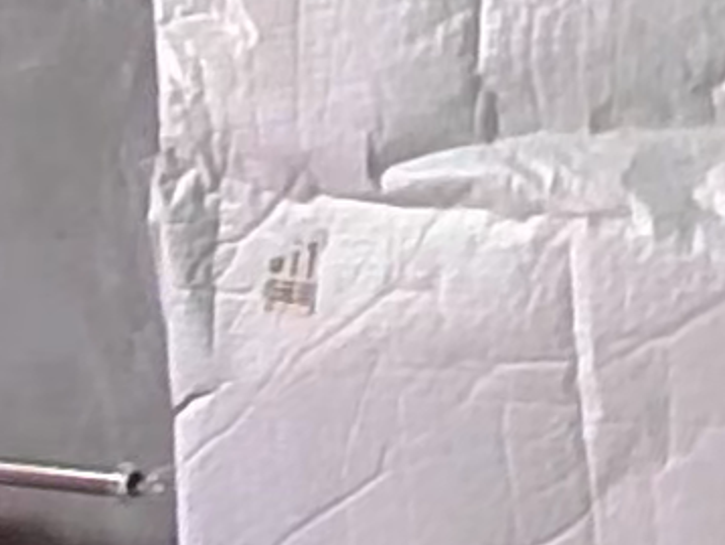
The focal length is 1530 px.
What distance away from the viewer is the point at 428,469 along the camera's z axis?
546mm

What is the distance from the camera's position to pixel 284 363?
1.914ft

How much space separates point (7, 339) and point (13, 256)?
4.7cm

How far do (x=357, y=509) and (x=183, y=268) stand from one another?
4.88 inches

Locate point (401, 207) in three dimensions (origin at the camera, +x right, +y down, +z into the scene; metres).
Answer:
(0.014, -0.023, 0.548)

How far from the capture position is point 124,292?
31.51 inches

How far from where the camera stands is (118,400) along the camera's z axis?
812 mm

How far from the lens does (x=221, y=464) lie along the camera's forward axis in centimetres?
61.1

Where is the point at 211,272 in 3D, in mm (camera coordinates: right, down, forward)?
(-60, 0, 609)

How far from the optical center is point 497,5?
519 millimetres

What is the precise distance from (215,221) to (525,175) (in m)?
0.15

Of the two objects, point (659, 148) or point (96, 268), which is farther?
point (96, 268)

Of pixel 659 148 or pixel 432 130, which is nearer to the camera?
pixel 659 148

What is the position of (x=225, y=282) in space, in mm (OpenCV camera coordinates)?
(-54, 4, 605)

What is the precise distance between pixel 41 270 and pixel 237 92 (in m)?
0.29

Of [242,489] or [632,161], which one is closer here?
[632,161]

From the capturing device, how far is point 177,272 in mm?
619

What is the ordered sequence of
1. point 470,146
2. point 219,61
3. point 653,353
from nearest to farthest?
point 653,353 → point 470,146 → point 219,61

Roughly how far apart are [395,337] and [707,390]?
0.397ft

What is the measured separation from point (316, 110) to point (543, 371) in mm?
132

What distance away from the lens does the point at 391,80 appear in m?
0.54

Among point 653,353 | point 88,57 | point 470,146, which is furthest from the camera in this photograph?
point 88,57

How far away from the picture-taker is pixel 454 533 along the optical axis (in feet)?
1.78
